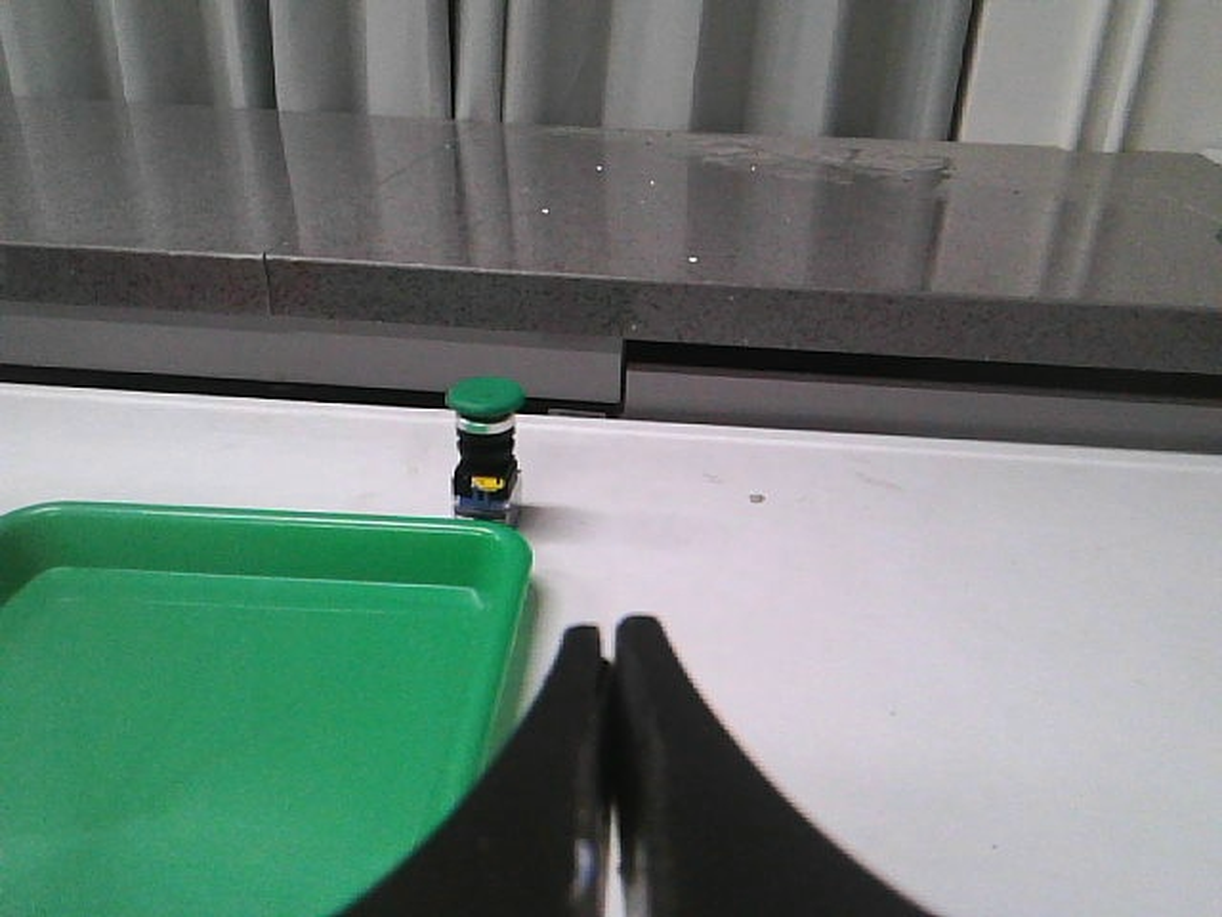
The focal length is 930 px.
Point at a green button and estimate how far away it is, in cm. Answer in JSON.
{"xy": [485, 396], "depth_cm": 46.2}
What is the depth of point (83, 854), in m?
0.312
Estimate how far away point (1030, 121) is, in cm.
108.6
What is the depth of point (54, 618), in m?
0.422
